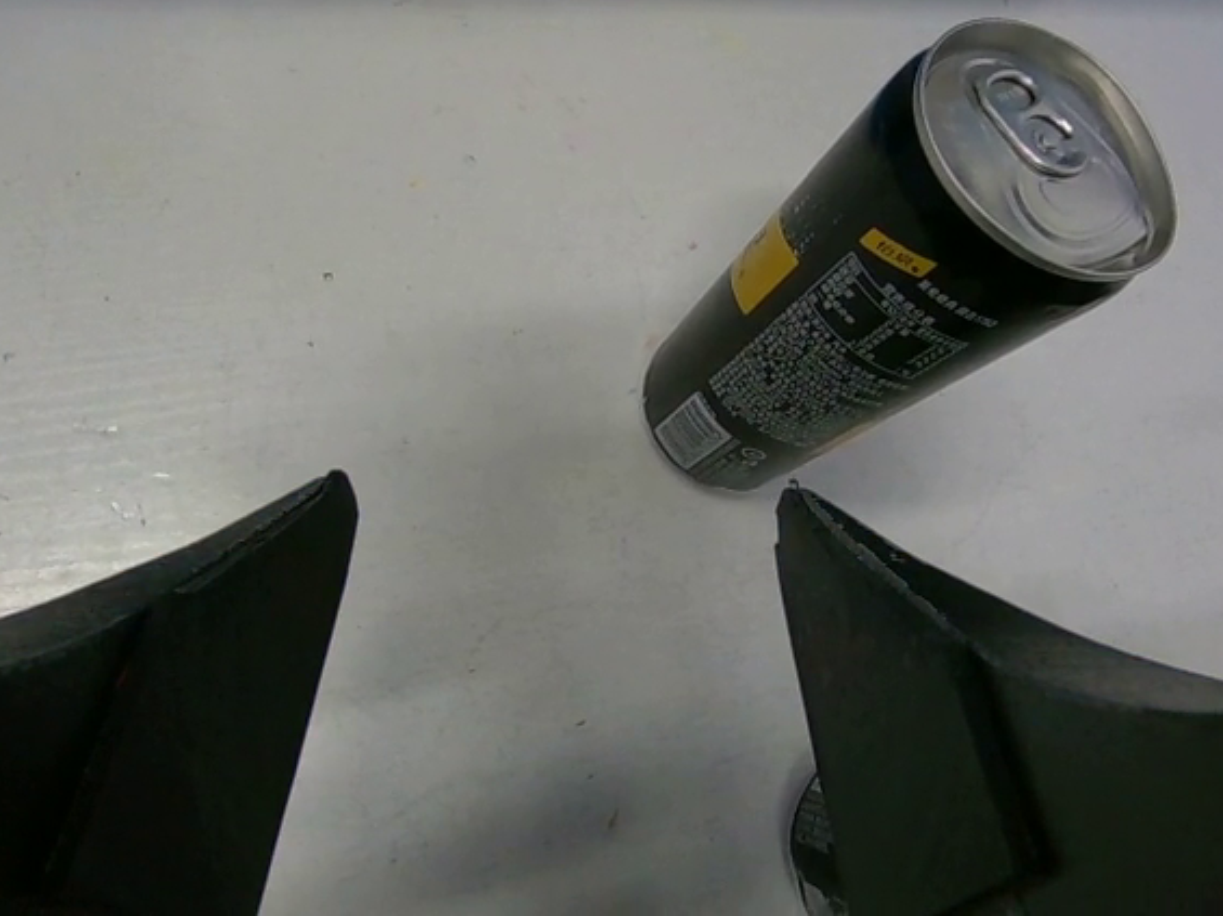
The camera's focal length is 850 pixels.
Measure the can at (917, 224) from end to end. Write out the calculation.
Physical size ≈ 14.2 cm
Endpoints: (647, 371), (1134, 107)
Size in the image = √((1134 − 647)² + (371 − 107)²) = 554 px
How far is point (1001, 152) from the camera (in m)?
0.145
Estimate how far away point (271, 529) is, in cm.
11.5
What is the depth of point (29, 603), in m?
0.212
